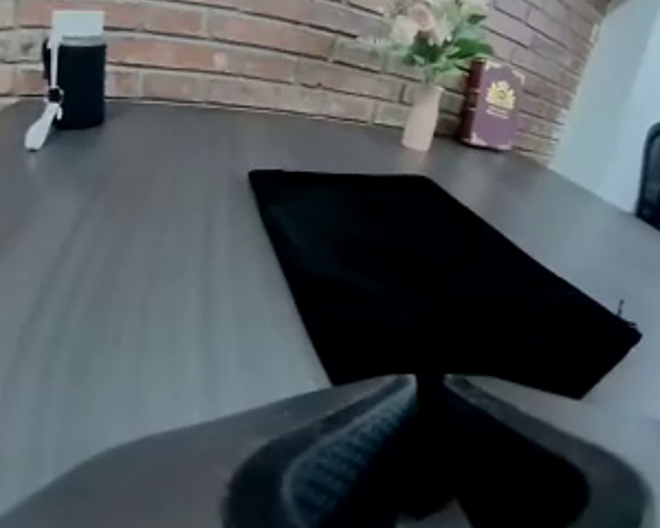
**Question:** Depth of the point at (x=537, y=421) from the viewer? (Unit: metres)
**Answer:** 0.068 metres.

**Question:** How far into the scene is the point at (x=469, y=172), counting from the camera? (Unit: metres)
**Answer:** 0.537 metres.

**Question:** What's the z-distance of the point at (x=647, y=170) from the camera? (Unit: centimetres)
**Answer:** 69.4 centimetres.

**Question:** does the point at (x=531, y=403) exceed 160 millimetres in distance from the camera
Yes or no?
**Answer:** No.

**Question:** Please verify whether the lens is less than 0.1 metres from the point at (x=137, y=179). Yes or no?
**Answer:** No.

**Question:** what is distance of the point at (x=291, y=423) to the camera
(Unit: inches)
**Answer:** 3.4 inches.

